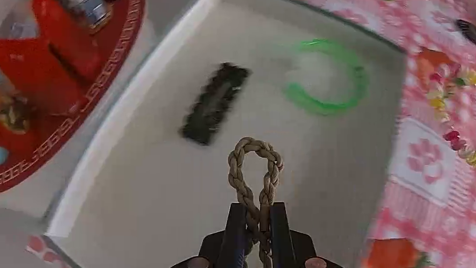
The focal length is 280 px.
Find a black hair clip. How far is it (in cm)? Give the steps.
Pixel: (217, 98)
Edge pixels: (200, 94), (228, 110)
Apparent size = √((228 − 200)² + (110 − 94)²) = 32 px
Actual size ≈ 2.7 cm
Depth = focal length × actual size / apparent size = 280 × 2.7 / 32 = 23.6 cm
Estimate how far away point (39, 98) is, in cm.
35.1
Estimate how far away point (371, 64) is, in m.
0.255
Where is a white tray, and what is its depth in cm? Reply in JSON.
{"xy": [142, 198], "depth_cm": 19.3}
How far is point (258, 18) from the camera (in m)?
0.268
